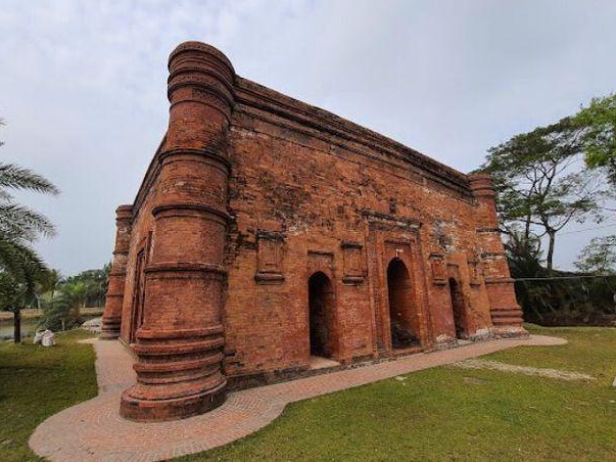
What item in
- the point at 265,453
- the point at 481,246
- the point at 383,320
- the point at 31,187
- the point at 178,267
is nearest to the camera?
the point at 265,453

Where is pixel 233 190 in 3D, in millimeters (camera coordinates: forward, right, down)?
(7329, -1632, -884)

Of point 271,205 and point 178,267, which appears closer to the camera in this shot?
point 178,267

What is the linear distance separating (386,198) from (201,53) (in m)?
6.48

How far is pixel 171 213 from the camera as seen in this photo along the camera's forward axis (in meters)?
5.96

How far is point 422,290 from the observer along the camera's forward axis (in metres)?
10.7

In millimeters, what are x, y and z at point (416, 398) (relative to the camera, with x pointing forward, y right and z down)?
(5880, 1854, 2868)

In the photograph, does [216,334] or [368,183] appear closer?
[216,334]

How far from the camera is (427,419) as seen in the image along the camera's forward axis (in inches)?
192

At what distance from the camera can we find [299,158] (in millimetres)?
8645

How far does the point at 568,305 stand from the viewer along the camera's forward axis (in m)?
20.2

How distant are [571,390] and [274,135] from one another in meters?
7.90

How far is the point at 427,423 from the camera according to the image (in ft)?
15.5

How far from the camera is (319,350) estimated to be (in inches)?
348

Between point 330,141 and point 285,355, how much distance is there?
18.8ft

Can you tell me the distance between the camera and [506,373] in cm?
759

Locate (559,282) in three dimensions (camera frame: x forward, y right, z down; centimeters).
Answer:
(2052, 1486, 305)

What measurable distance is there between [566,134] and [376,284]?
58.8 feet

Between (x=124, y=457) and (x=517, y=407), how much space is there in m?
5.56

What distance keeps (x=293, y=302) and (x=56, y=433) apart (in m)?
4.51

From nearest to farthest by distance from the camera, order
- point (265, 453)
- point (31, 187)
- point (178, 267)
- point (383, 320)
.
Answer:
point (265, 453) < point (178, 267) < point (31, 187) < point (383, 320)

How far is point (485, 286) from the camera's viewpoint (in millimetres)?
13932

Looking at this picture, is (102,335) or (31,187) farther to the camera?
(102,335)
